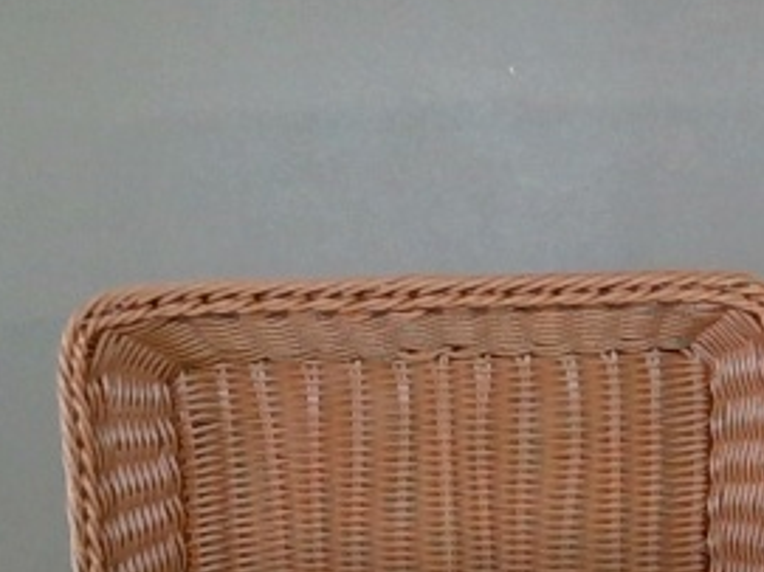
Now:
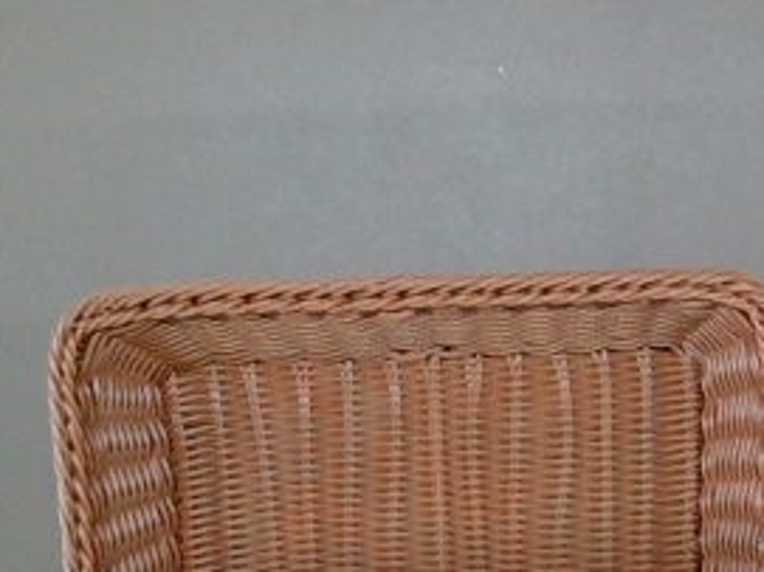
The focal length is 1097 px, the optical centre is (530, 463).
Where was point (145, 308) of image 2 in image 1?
[155, 306]
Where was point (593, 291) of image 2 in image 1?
[603, 292]
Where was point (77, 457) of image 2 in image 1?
[86, 454]
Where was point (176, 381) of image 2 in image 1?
[185, 379]
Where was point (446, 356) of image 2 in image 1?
[455, 356]
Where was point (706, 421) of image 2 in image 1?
[714, 423]
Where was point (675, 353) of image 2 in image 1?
[684, 355]
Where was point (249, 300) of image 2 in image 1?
[259, 298]
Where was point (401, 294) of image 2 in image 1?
[411, 294]
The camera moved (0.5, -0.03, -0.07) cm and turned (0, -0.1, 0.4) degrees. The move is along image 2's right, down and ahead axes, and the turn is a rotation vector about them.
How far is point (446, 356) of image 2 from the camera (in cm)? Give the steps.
Same point in image 1: (455, 356)
Lens distortion: small
Corrected for the turn = (455, 356) rotated by (0, 0.1, -0.4) degrees = (456, 357)
Shift in x = 456 - 446 = 10 px
Pixels from centre = 456 - 530 = -74 px
Depth = (focal length · move right - pixels from centre · move ahead) / shift = (1097 · 0.5 - (-74) · (-0.07)) / 10 = (548.5 - 5.18) / 10 = 543.32 / 10 = 54.3 cm
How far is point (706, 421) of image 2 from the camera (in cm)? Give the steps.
Same point in image 1: (714, 423)
Lens distortion: small
Corrected for the turn = (714, 423) rotated by (0, 0.1, -0.4) degrees = (716, 422)
Shift in x = 716 - 706 = 10 px
Pixels from centre = 716 - 530 = 186 px
Depth = (focal length · move right - pixels from centre · move ahead) / shift = (1097 · 0.5 - 186 · (-0.07)) / 10 = (548.5 - (-13.02)) / 10 = 561.52 / 10 = 56.2 cm
